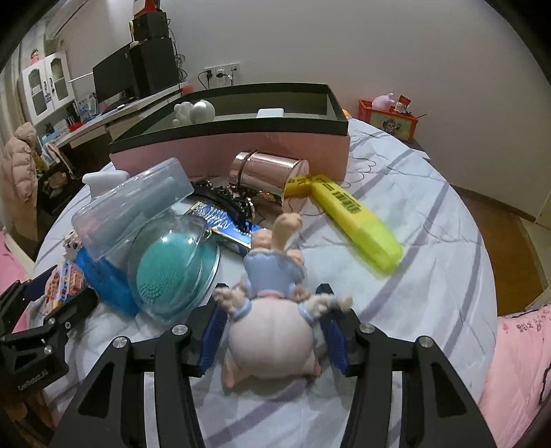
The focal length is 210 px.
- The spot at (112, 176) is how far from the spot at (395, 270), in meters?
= 0.255
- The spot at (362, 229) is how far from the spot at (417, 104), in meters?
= 1.399
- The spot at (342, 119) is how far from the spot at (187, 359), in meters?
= 0.205
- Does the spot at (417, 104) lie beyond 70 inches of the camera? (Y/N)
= N
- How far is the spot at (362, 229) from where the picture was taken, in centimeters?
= 12.7
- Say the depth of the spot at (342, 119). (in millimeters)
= 165
